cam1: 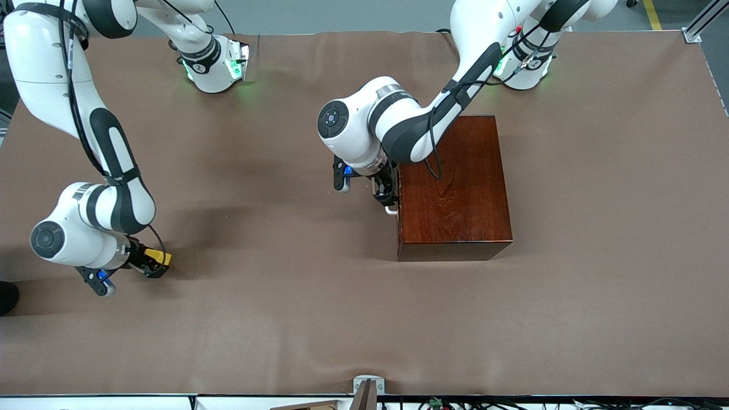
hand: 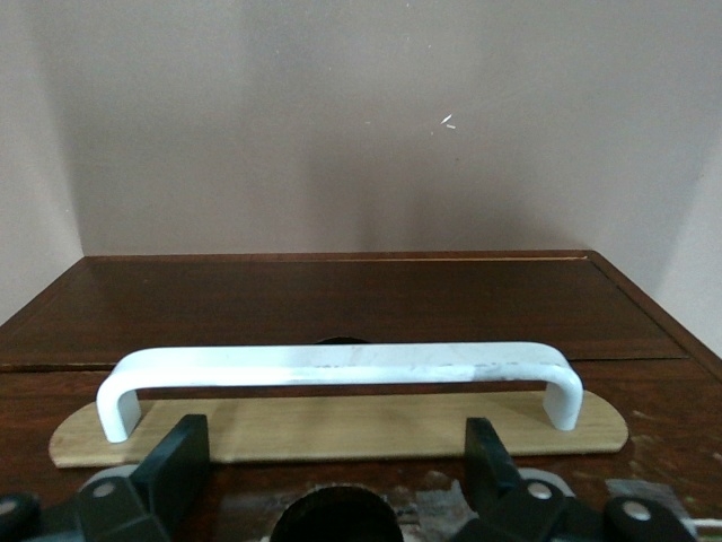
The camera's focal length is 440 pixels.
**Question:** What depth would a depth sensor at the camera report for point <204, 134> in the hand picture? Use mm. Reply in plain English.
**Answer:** Estimated at 257 millimetres.

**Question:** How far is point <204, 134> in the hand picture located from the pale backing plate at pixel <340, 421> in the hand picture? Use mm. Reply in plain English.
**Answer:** Around 187 millimetres, point to point.

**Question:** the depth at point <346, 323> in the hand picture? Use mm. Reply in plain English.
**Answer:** Depth: 230 millimetres.

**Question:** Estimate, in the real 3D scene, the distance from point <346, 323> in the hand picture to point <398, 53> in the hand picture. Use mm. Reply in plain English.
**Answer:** About 150 millimetres.

